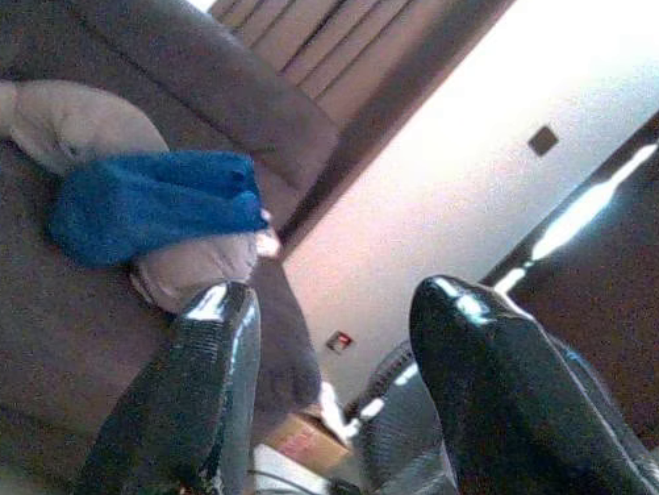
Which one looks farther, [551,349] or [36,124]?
[36,124]

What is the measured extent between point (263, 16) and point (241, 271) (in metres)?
0.708

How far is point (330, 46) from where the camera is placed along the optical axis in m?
1.410

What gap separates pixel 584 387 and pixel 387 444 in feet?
2.422

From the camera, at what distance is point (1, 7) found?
40.75 inches

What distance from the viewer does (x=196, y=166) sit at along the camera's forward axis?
95.5cm

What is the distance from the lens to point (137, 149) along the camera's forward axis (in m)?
1.034

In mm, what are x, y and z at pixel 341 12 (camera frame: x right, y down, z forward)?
(29, -600, 1381)

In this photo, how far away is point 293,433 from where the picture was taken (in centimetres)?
108.7

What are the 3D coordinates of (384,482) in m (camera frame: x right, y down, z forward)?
(0.079, 0.336, 0.751)

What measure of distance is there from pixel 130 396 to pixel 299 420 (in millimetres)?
1071

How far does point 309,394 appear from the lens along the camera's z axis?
948mm

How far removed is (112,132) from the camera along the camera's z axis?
1.008 meters

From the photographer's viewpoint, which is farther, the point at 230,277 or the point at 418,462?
the point at 230,277

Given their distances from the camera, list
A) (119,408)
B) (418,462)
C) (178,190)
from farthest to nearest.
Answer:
1. (178,190)
2. (418,462)
3. (119,408)

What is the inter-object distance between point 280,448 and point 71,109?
78.8 centimetres

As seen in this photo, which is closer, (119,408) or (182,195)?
(119,408)

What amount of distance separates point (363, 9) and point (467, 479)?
1465mm

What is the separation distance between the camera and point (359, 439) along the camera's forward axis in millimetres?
761

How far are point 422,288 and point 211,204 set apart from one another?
84.2 centimetres

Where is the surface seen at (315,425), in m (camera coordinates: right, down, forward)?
(-0.030, 0.374, 1.097)

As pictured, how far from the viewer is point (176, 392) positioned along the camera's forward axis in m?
0.062

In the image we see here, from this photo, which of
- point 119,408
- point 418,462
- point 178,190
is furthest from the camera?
point 178,190
